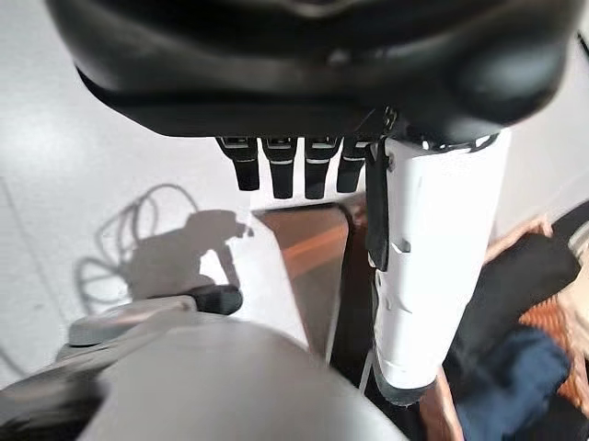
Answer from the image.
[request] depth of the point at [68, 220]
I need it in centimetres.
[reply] 53.0 centimeters
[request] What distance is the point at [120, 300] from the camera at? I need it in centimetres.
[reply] 54.3 centimeters
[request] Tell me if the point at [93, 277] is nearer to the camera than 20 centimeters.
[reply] no
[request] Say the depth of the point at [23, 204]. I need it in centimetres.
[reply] 51.0 centimeters
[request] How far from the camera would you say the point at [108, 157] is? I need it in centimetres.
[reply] 56.5 centimeters
